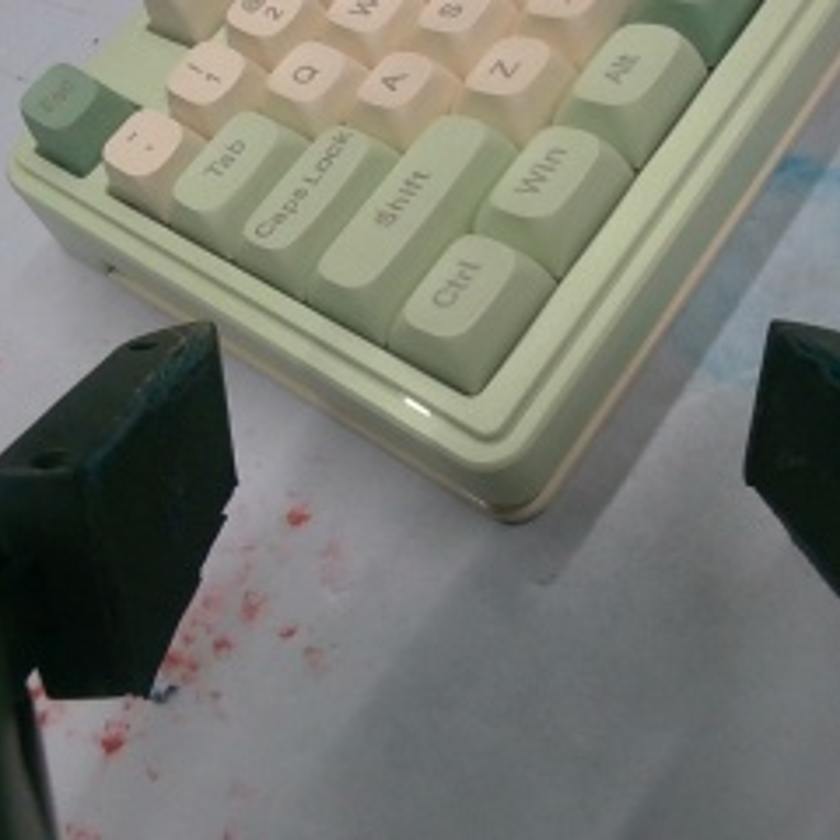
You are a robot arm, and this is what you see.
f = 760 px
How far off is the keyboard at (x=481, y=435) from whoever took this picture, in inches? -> 4.4 inches
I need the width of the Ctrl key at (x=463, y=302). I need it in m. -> 0.017 metres
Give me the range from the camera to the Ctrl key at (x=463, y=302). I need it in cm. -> 11.3 centimetres
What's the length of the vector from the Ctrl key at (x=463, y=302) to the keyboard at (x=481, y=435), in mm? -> 20 millimetres
